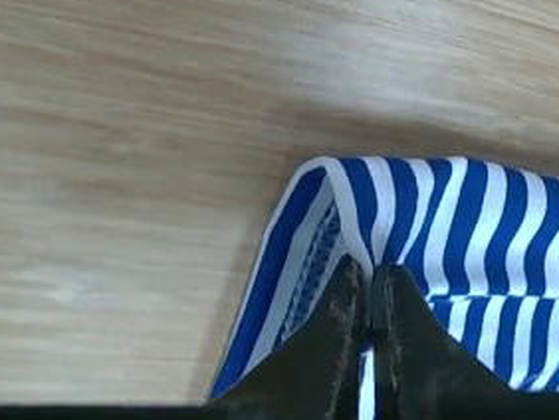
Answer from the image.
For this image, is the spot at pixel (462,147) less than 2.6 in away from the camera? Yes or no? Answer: No.
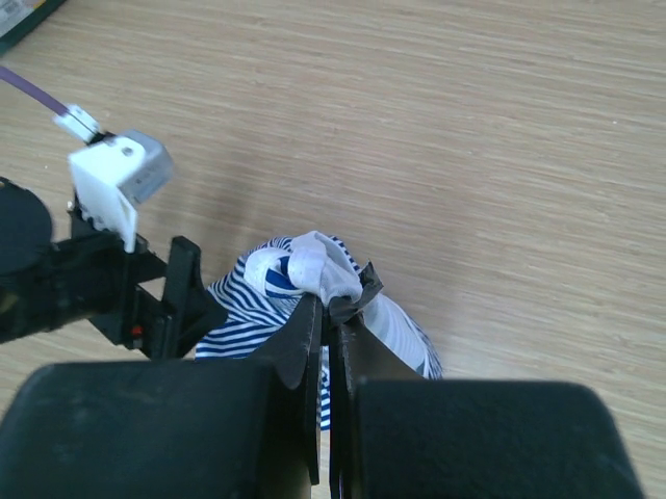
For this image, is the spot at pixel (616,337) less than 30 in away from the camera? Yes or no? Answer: Yes.
